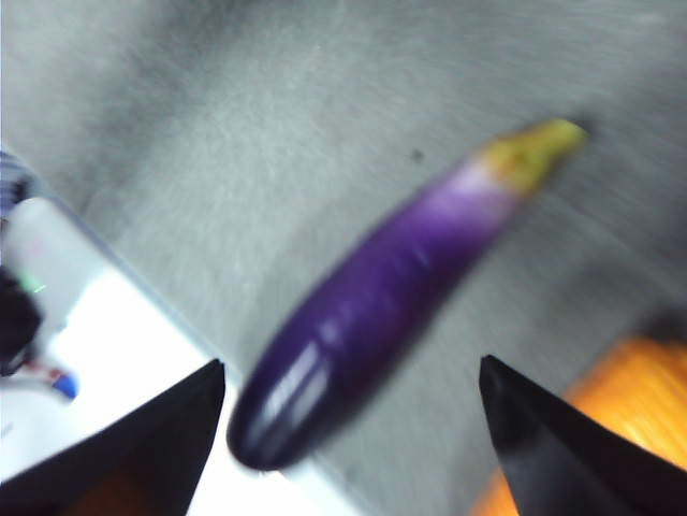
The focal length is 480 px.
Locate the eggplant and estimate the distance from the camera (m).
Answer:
(386, 296), 0.203 m

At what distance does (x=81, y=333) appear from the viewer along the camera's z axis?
30.7 cm

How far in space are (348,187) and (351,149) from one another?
0.71 inches

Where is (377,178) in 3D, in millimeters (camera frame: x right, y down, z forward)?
(12, -37, 228)

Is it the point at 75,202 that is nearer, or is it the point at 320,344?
the point at 320,344

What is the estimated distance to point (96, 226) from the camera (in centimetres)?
30.0

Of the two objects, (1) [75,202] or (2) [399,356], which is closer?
(2) [399,356]

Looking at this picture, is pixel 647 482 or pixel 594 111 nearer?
pixel 647 482

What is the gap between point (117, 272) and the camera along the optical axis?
295 mm

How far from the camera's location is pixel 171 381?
0.923 ft

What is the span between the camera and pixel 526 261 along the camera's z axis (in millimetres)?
203

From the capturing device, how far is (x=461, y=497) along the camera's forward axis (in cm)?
21.8

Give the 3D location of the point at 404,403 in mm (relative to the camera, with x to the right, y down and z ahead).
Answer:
(24, 69, 227)

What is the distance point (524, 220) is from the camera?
20.3cm

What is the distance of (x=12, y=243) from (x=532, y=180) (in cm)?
33.0

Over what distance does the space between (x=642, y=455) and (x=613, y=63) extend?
0.17 metres

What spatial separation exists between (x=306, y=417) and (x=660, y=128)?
17.7 centimetres

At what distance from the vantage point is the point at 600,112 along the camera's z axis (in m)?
0.19
